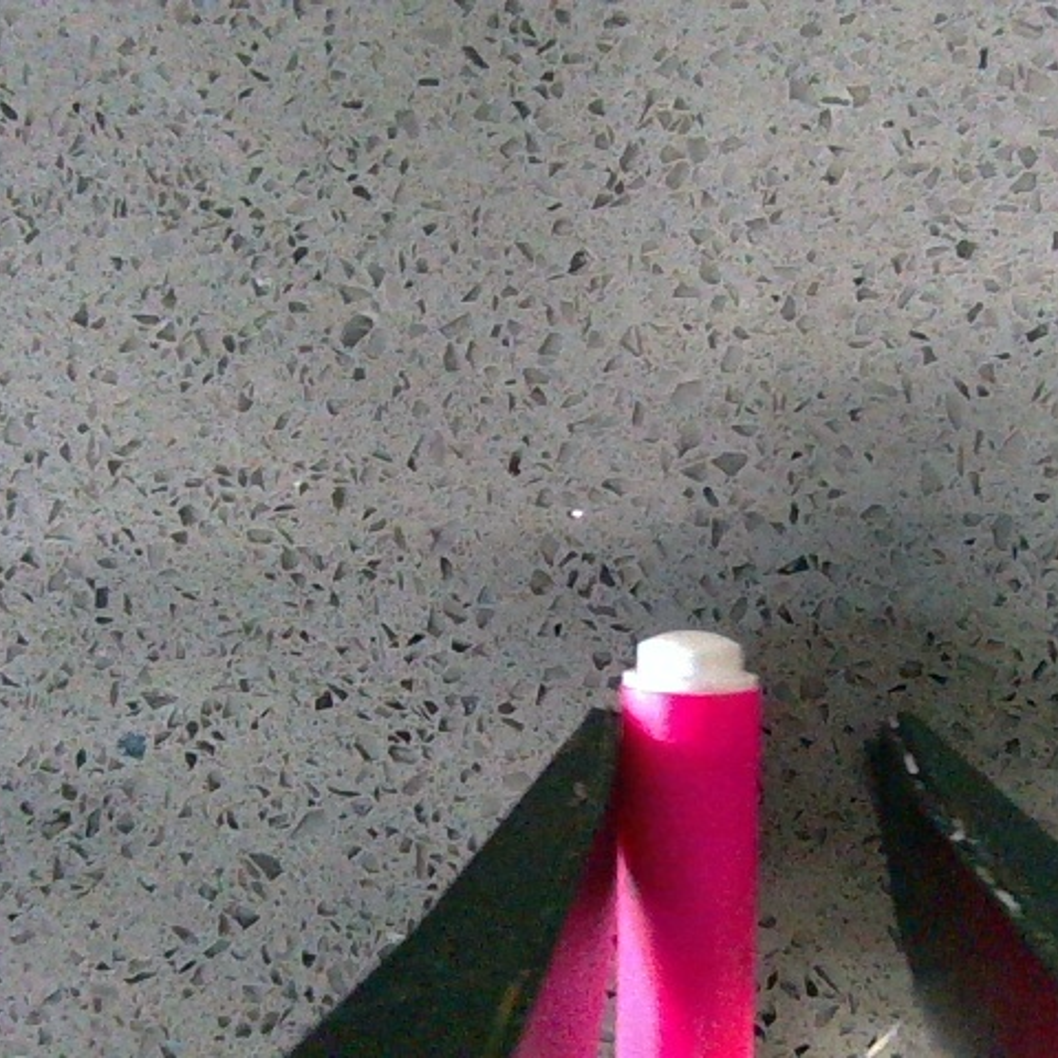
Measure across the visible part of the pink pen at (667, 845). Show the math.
True size ≈ 1.4 cm
Edges: (618, 845), (757, 845)
Size in the image = 757 − 618 = 139 px
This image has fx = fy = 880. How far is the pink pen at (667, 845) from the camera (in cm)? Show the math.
Depth = focal length × true size ÷ size in the image = 880 × 1.4 ÷ 139 = 8.9 cm
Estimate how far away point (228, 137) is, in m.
0.121
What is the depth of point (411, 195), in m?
0.116
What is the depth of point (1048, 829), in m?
0.099
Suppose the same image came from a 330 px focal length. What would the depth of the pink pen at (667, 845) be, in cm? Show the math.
Depth = focal length × true size ÷ size in the image = 330 × 1.4 ÷ 139 = 3.3 cm
